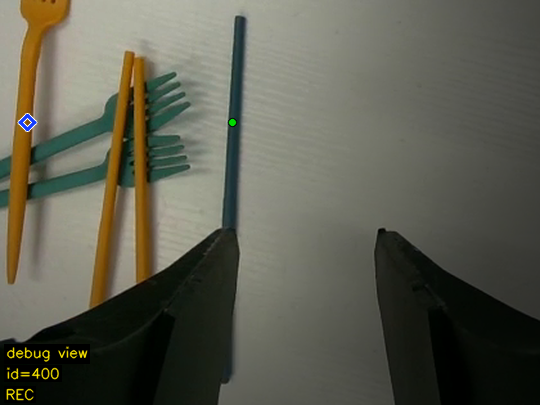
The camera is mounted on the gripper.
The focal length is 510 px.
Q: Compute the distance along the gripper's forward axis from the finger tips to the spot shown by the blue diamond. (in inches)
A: Approximately 3.6 inches.
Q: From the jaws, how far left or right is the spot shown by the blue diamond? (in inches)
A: 5.2 inches left.
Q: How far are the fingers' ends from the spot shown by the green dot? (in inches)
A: Approximately 4.1 inches.
